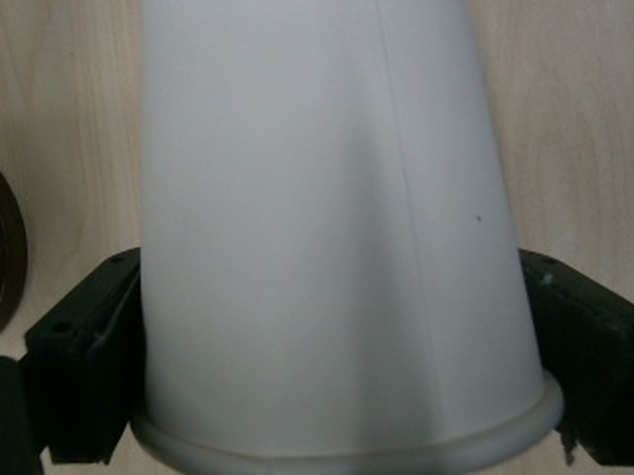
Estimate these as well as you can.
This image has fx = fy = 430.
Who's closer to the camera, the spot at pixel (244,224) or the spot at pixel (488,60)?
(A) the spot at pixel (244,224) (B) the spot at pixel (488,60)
A
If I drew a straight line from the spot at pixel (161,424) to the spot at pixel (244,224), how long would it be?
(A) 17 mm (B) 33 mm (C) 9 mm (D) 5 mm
B
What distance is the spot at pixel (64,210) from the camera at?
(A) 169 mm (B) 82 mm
A
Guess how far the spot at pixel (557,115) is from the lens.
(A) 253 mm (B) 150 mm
B
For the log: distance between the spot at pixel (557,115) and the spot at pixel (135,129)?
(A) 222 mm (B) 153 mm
B
